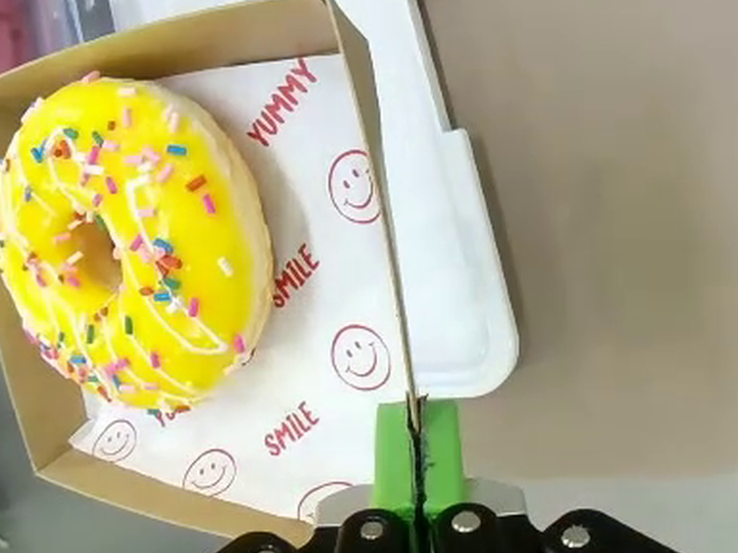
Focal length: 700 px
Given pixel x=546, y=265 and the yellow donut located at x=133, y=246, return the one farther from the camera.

Of pixel x=546, y=265 and the yellow donut located at x=133, y=246, the more remote from the camera is pixel x=546, y=265.

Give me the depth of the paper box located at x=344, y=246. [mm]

By my estimate, the paper box located at x=344, y=246 is 166 millimeters from the camera.

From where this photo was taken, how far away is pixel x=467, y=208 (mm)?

The distance from the camera to pixel x=467, y=208 is 440 millimeters.

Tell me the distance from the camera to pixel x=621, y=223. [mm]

Pixel x=621, y=223 sits 411 millimeters from the camera.

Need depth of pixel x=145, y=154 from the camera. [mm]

Along the camera's viewing axis, pixel x=145, y=154 is 151 millimeters out.

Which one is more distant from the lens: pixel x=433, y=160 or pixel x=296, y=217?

Of pixel x=433, y=160 and pixel x=296, y=217, the one farther from the camera is pixel x=433, y=160.

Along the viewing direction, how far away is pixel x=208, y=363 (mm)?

The distance between the lens and pixel x=208, y=363 is 165 millimeters.

